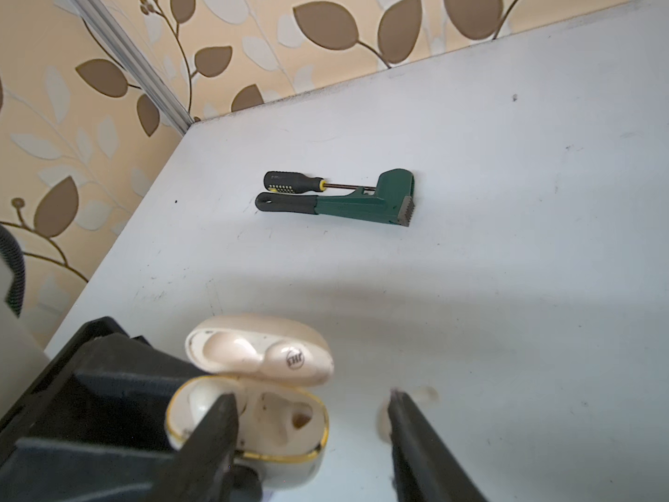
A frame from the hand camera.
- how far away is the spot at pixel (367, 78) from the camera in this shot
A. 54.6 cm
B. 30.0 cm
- A.
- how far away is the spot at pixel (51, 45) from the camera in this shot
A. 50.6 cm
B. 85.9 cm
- A.
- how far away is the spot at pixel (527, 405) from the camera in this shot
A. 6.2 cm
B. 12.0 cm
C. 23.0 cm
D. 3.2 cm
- C.
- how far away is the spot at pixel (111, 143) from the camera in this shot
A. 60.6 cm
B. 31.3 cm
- A.
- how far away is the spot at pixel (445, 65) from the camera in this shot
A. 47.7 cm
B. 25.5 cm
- A.
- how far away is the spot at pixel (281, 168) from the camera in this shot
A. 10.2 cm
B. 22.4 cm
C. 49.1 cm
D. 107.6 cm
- C.
